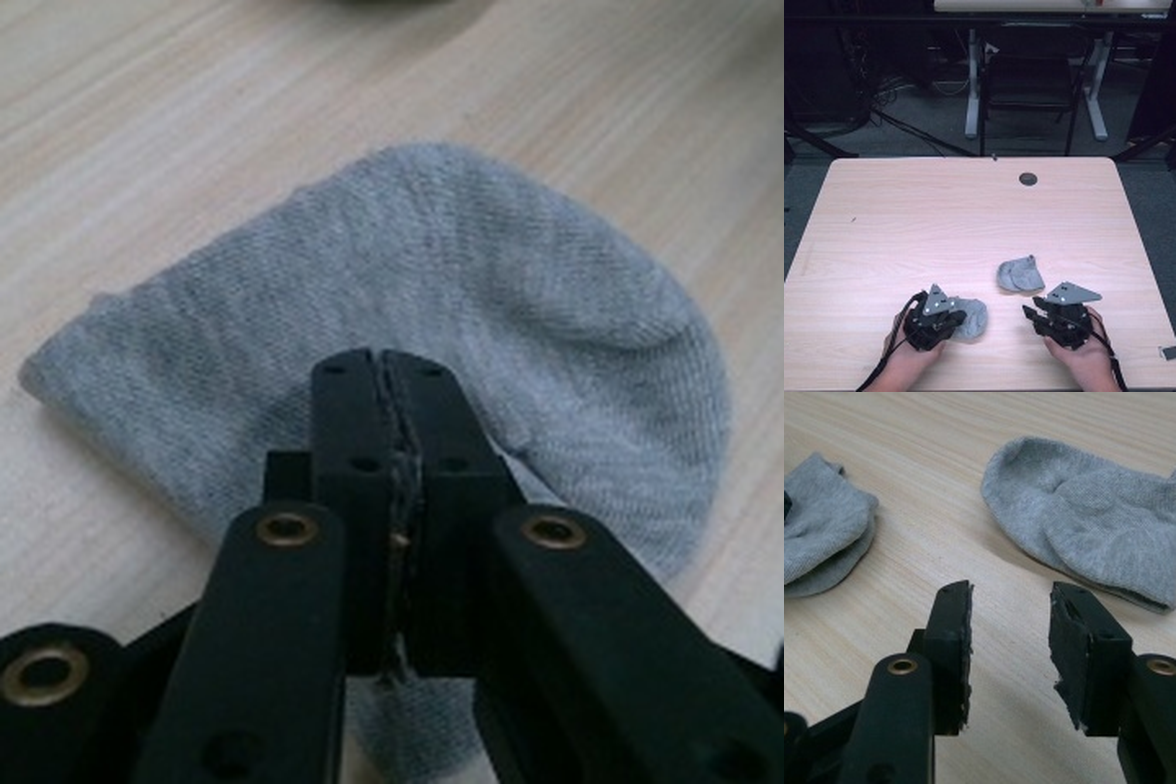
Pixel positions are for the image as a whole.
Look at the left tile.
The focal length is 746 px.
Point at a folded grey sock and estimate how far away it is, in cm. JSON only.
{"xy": [447, 313], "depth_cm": 10.5}
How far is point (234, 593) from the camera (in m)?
0.06
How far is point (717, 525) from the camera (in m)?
0.11
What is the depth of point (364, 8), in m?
0.17
